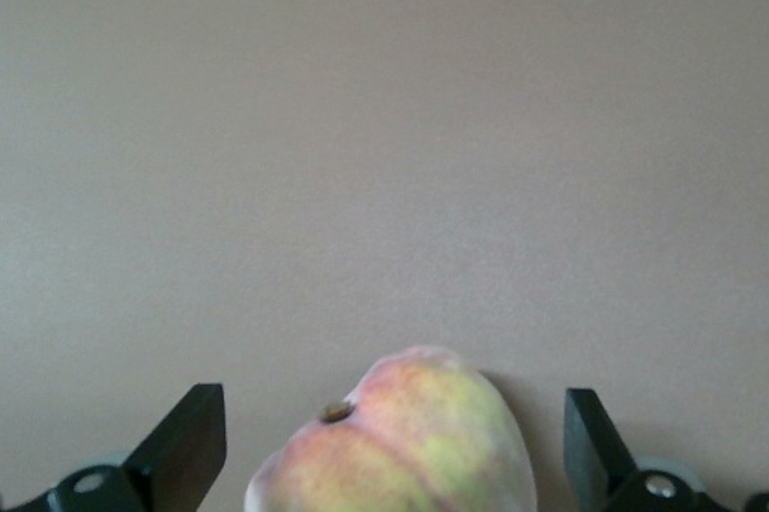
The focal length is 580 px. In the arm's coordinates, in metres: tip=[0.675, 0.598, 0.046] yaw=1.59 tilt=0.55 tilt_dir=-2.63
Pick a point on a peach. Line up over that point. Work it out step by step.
Peach: at (394, 454)
Where the gripper would land: (399, 401)
Gap right in the picture ~ 0.008 m
Gap up in the picture ~ -0.012 m
Picture right, in the arm's axes = (cos(yaw), sin(yaw)) = (cos(1.59), sin(1.59)) = (-0.019, 1.000)
Picture up, in the arm's axes = (-sin(yaw), cos(yaw)) = (-1.000, -0.019)
Move = gap right * picture right + gap up * picture up = 0.008 * (-0.019, 1.000) + (-0.012) * (-1.000, -0.019) = (0.012, 0.008) m
Target = tip + move = (0.675, 0.598) + (0.012, 0.008) = (0.687, 0.606) m
Length of the move = sqrt(0.012**2 + 0.008**2) = 0.014 m
Lined up before the move (within 0.02 m)? 0.014 < 0.02, so yes
